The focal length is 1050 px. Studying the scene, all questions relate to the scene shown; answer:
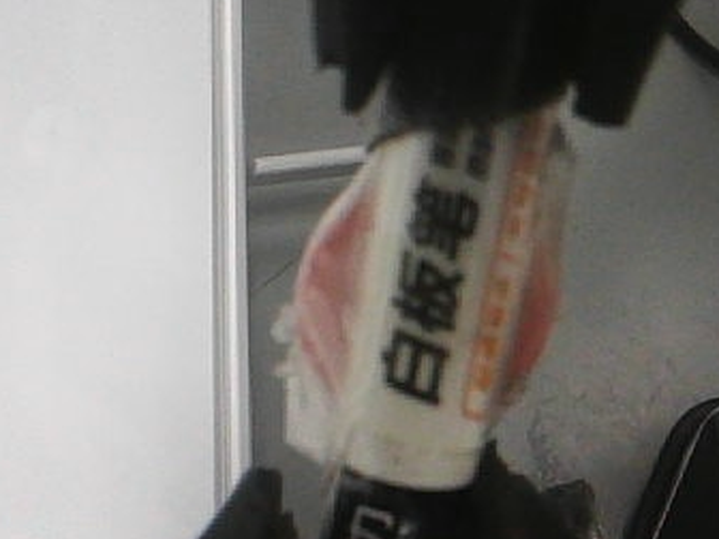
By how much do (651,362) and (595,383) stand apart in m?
0.061

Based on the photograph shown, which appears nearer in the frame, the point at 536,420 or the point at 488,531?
the point at 488,531

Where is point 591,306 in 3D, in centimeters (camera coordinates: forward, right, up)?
(106.9, 23.7, -3.8)

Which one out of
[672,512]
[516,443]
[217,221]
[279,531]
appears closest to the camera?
[279,531]

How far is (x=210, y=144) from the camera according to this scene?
39.6 cm

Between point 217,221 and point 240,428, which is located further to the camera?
point 217,221

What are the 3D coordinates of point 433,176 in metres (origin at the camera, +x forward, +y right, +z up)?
(0.097, 0.007, 0.009)

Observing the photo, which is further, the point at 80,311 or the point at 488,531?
the point at 80,311

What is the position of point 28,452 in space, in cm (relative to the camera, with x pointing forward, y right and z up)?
(30.8, -9.6, -5.3)

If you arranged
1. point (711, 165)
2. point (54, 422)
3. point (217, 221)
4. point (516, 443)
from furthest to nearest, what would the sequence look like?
point (711, 165) > point (516, 443) > point (217, 221) > point (54, 422)

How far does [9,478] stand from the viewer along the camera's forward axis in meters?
0.302

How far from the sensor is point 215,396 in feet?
1.188

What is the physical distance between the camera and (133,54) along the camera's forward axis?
1.257ft

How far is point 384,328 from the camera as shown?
0.324 feet

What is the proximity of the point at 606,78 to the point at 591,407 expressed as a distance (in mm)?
959

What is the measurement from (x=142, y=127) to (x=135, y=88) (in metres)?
0.014

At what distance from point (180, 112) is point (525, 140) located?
308 mm

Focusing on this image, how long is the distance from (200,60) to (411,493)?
327mm

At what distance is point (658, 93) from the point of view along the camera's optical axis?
117.2cm

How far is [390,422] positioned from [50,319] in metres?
0.246

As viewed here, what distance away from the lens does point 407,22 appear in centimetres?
9.5

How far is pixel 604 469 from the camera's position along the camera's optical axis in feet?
3.252

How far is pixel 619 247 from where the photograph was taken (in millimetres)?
1095
